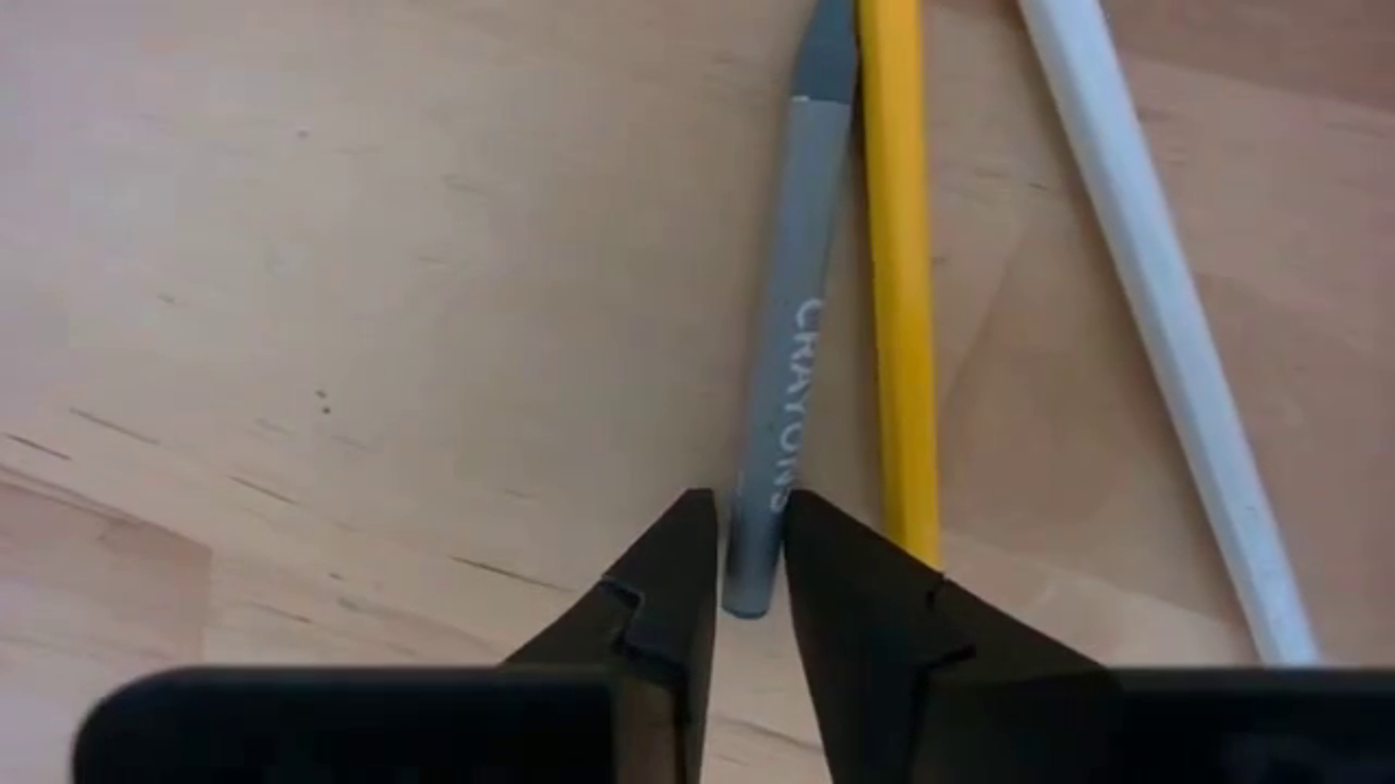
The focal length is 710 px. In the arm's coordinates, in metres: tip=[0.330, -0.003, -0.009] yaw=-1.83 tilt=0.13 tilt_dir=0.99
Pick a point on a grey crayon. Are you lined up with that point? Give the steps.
Grey crayon: at (790, 373)
Where the gripper would land: (760, 515)
Gap right in the picture ≈ 0.003 m
Gap up in the picture ≈ 0.024 m
Picture right, in the arm's axes = (cos(yaw), sin(yaw)) = (cos(-1.83), sin(-1.83)) = (-0.256, -0.967)
Picture up, in the arm's axes = (-sin(yaw), cos(yaw)) = (0.967, -0.256)
Move = gap right × picture right + gap up × picture up = 0.003 × (-0.256, -0.967) + 0.024 × (0.967, -0.256) = (0.022, -0.009) m
Goal = tip + move = (0.330, -0.003) + (0.022, -0.009) = (0.352, -0.012) m
Distance to move = √(0.022² + (-0.009)²) = 0.024 m
Lined up (within 0.02 m)? 0.024 ≥ 0.02, so no
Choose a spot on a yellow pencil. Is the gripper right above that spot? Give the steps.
Yellow pencil: at (899, 305)
Where the gripper would land: (760, 515)
Gap right in the picture ≈ 0.017 m
Gap up in the picture ≈ 0.033 m
Picture right, in the arm's axes = (cos(yaw), sin(yaw)) = (cos(-1.83), sin(-1.83)) = (-0.256, -0.967)
Picture up, in the arm's axes = (-sin(yaw), cos(yaw)) = (0.967, -0.256)
Move = gap right × picture right + gap up × picture up = 0.017 × (-0.256, -0.967) + 0.033 × (0.967, -0.256) = (0.028, -0.025) m
Goal = tip + move = (0.330, -0.003) + (0.028, -0.025) = (0.358, -0.028) m
Distance to move = √(0.028² + (-0.025)²) = 0.038 m
Lined up (within 0.02 m)? 0.038 ≥ 0.02, so no
